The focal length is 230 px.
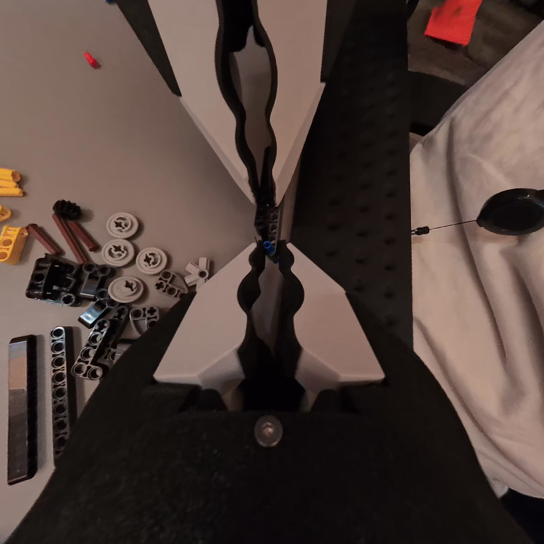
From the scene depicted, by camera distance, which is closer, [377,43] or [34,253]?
[34,253]

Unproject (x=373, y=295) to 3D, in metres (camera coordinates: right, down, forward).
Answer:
(0.074, 0.017, 0.165)

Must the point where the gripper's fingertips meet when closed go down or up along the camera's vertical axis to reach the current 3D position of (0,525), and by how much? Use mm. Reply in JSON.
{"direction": "down", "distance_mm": 138}

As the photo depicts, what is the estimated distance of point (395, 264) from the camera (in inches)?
6.91

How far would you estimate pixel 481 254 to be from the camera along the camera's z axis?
0.18 meters

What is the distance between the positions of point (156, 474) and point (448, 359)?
221 mm

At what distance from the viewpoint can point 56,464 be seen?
115 millimetres

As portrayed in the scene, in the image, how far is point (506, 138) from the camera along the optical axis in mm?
177

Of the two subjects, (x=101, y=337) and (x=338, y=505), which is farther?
(x=101, y=337)

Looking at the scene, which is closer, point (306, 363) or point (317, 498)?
point (317, 498)

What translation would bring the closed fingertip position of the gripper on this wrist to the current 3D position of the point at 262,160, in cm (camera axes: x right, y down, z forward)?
(-0.8, -8.1, 4.3)

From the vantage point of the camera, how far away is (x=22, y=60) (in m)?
0.17

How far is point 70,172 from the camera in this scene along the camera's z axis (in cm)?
15.9

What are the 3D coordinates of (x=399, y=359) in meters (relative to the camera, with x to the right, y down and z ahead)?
(0.039, 0.027, 0.069)

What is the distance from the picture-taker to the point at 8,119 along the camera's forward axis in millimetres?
157

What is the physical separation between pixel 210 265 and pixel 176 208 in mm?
50

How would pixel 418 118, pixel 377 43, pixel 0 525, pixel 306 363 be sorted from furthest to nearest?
pixel 418 118
pixel 377 43
pixel 0 525
pixel 306 363

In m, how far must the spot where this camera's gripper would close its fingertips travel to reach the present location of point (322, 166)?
0.09

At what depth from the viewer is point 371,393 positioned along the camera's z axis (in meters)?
0.06

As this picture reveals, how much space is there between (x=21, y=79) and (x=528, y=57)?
1.240 feet

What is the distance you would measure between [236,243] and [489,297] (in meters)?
0.20

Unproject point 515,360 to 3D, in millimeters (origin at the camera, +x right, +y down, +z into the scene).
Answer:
(177, 64, 166)

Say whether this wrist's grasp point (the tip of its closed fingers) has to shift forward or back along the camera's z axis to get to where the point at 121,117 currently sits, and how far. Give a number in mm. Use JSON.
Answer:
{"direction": "forward", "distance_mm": 24}

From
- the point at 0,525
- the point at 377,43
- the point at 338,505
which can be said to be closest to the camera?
the point at 338,505

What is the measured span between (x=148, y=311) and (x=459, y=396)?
25.2cm

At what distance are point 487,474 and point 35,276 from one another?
0.38 meters

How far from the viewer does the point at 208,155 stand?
0.18 m
